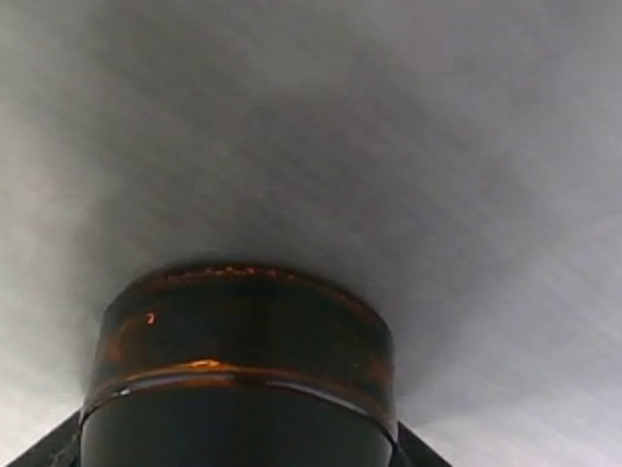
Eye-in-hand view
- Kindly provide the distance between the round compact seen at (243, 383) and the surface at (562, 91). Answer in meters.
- 0.049 meters
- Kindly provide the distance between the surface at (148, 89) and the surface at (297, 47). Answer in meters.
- 0.016 meters
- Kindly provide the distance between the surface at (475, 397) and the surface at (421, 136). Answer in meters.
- 0.064 meters
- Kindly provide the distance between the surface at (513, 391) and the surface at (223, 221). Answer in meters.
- 0.064 meters
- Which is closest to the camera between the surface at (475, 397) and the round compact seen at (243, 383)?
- the round compact seen at (243, 383)
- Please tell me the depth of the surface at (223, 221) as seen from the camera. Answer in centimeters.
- 9.9 centimeters
